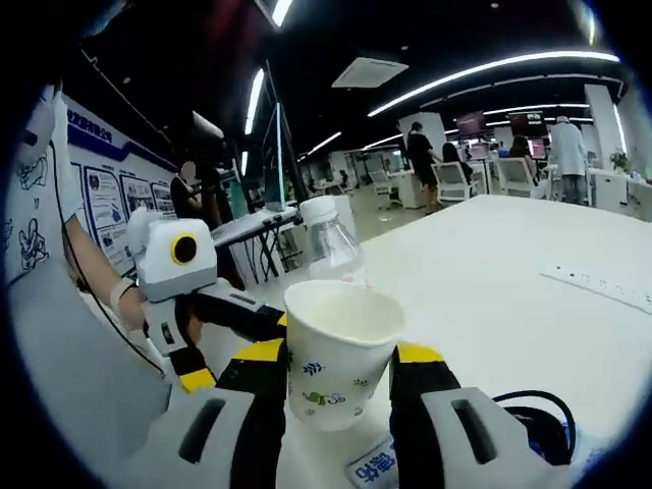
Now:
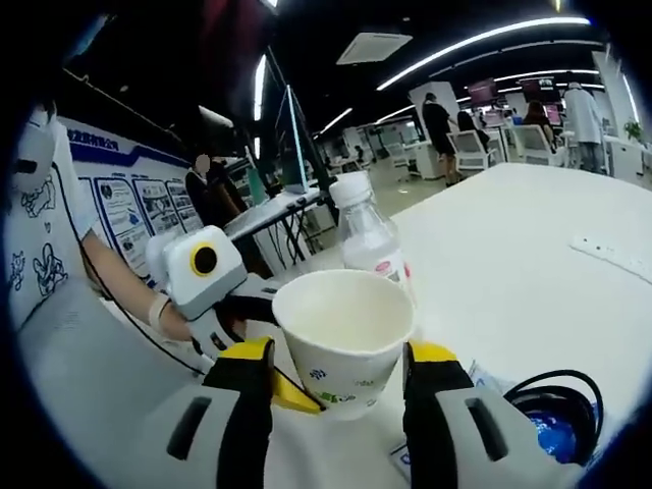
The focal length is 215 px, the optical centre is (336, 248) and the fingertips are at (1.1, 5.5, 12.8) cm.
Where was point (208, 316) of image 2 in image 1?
[167, 304]
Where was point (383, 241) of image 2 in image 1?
[347, 260]
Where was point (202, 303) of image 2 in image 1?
[168, 289]
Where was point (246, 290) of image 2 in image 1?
[214, 292]
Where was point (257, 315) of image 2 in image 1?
[218, 318]
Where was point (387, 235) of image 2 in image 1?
[352, 254]
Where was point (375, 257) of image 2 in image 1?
[338, 273]
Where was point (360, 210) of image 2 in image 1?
[326, 228]
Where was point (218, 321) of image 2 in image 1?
[174, 313]
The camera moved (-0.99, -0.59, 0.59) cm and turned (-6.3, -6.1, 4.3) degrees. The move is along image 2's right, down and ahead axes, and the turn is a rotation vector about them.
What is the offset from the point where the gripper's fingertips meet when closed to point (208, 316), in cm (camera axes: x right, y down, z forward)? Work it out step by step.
In image 1: (167, 304)
Lens distortion: too large to triangulate
Depth ~ 15.1 cm
Right of the camera ~ -10.8 cm
Down from the camera ~ 5.8 cm
From the fingertips = (right, down, depth) - fingertips = (-10.8, 5.8, 15.1) - (1.1, 5.5, 12.8) = (-11.9, 0.3, 2.3) cm
Is that point where the fingertips would close? no
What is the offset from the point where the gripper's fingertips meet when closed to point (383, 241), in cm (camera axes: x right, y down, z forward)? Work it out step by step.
In image 1: (347, 260)
Lens distortion: small
Without the rotation = (347, 260) rotated by (6.3, 6.1, -4.3) degrees = (370, 235)
Disparity in x = 370 - 383 = -13 px
Pixels from centre = 370 - 336 = 34 px
Depth = (focal length * move right - pixels from centre * move ahead) / disparity = (215 * (-0.99) - 34 * 0.59) / (-13) = (-212.85 - 20.06) / (-13) = -232.91 / (-13) = 17.9 cm
Right of the camera = (x - centre x) * depth / focal length = (383 - 336) * 17.9 / 215 = 3.9 cm
Down from the camera = (y - centre y) * depth / focal length = (241 - 248) * 17.9 / 215 = -0.6 cm
From the fingertips = (right, down, depth) - fingertips = (3.9, -0.6, 17.9) - (1.1, 5.5, 12.8) = (2.8, -6.1, 5.1) cm
Is that point where the fingertips would close? no
